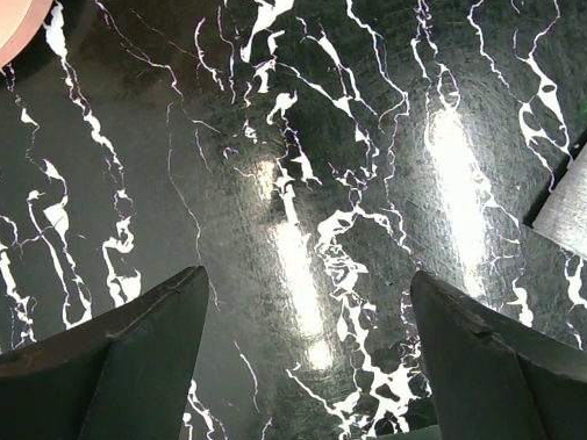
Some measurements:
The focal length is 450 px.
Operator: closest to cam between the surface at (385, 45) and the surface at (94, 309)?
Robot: the surface at (385, 45)
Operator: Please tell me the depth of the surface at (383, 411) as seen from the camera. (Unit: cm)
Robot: It's 29.8 cm away.
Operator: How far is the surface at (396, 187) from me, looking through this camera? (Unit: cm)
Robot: 26.7 cm or so.
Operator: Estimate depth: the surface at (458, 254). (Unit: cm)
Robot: Around 27.2 cm.
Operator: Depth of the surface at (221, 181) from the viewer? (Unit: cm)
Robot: About 27.6 cm from the camera.
